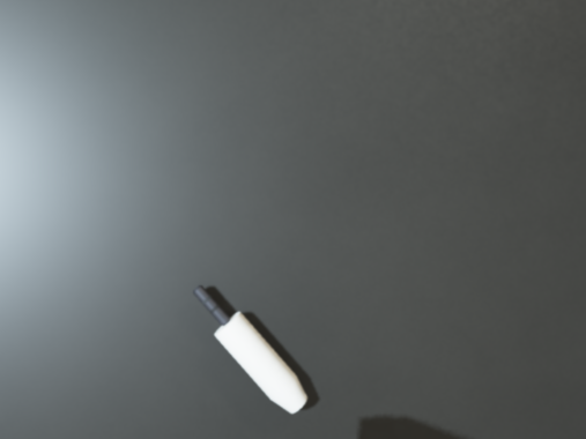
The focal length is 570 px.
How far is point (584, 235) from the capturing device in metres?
0.187

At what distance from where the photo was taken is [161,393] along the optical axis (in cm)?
17.2

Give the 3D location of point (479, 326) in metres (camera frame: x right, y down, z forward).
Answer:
(0.058, 0.033, 0.183)

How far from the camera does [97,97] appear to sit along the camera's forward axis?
0.172 m

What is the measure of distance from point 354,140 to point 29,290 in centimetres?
11.0

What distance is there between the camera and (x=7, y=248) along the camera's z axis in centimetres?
16.8

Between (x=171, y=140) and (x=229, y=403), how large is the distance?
0.271ft

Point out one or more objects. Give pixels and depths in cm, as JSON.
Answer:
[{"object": "plug", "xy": [254, 355], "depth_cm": 16.5}]

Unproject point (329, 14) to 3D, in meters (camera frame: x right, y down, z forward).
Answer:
(0.012, -0.066, 0.180)

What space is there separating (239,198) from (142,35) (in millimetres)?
60

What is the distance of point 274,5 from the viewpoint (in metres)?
0.179

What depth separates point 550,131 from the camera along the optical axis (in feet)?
0.613

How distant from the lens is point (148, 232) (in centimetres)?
17.3

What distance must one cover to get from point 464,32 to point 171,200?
0.354 feet

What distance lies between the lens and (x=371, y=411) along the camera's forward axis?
7.02 inches
